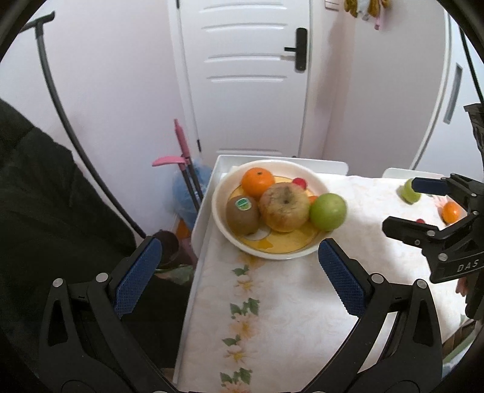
Using pixel coordinates with the origin at the top-left corner, does the green apple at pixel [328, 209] have a larger x value than the kiwi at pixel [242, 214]?
(A) no (B) yes
(B) yes
Suppose the image were accidentally flipped horizontally. Would the green apple then show up to the right or left of the kiwi?
(A) left (B) right
(A) left
